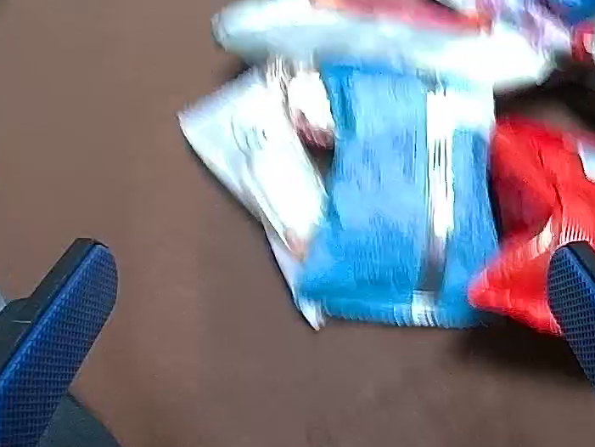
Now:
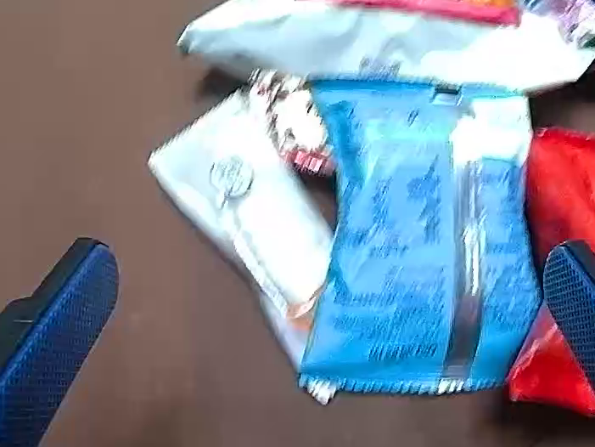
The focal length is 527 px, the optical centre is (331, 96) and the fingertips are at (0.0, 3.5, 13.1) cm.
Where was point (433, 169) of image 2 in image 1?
[413, 135]
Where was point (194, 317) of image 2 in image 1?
[208, 251]
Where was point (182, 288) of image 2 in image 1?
[200, 228]
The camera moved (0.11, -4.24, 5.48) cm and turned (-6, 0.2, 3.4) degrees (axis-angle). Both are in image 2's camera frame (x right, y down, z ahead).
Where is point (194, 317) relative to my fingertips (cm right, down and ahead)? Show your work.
In image 1: (208, 251)
Lens distortion: too large to triangulate
Depth by eye ≈ 23.2 cm
Right of the camera ≈ -6.6 cm
Down from the camera ≈ 10.6 cm
From the fingertips = (right, down, depth) − fingertips = (-6.6, 10.6, 23.2) − (0.0, 3.5, 13.1) = (-6.6, 7.1, 10.1) cm
Would closing now pinch that exact spot? no
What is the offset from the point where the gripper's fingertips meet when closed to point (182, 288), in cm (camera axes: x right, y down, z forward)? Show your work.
In image 1: (200, 228)
Lens distortion: large, but it mostly cancels out here
Without the rotation = (200, 228) rotated by (6, -0.2, -3.4) degrees = (207, 178)
Disparity in y = 178 − 288 = -110 px
Pixels from centre = 178 − 96 = 82 px
Depth = (focal length × move down − pixels from centre × move ahead) ÷ disparity = (527 × (-4.24) − 82 × 5.48) ÷ (-110) = (-2234.48 − 449.36) ÷ (-110) = -2683.84 ÷ (-110) = 24.4 cm
Right of the camera ≈ -7.4 cm
Down from the camera ≈ 9.6 cm
From the fingertips = (right, down, depth) − fingertips = (-7.4, 9.6, 24.4) − (0.0, 3.5, 13.1) = (-7.4, 6.1, 11.3) cm
Would closing now pinch that exact spot? no
